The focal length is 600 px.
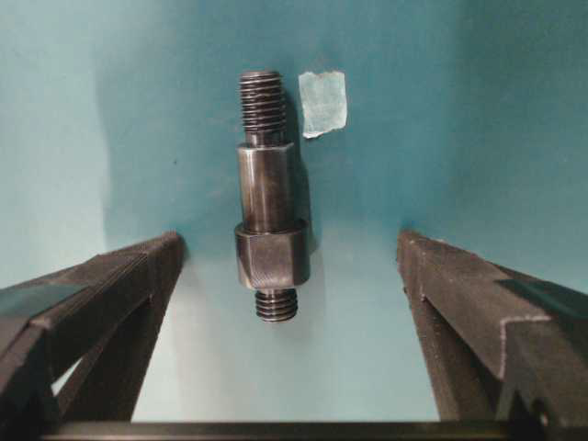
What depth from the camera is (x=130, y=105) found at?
0.156 meters

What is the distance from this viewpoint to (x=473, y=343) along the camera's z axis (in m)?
0.103

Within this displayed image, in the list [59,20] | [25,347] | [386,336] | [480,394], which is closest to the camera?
[25,347]

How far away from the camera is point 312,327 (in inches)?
6.95

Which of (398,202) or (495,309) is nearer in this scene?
(495,309)

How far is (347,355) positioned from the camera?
0.179 metres

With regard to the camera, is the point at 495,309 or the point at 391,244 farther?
the point at 391,244

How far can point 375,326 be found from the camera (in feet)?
0.578

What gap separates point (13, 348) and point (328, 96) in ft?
0.328

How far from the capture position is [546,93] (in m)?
0.153

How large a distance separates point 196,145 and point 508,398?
0.332ft

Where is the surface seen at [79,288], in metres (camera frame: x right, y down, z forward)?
(-0.038, 0.010, 0.106)

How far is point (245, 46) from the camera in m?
0.150

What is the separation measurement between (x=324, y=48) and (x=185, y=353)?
0.097m

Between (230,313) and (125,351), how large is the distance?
52 mm

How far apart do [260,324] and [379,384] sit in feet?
0.136

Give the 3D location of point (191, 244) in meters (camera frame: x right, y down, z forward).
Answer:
(-0.028, 0.004, 0.169)

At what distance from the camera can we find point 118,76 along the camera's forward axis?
15.4 centimetres

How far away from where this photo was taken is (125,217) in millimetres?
166

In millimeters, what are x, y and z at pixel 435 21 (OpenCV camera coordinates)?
(36, -51, 147)

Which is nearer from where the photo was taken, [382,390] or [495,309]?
[495,309]

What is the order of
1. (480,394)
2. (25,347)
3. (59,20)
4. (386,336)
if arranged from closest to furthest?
1. (25,347)
2. (480,394)
3. (59,20)
4. (386,336)
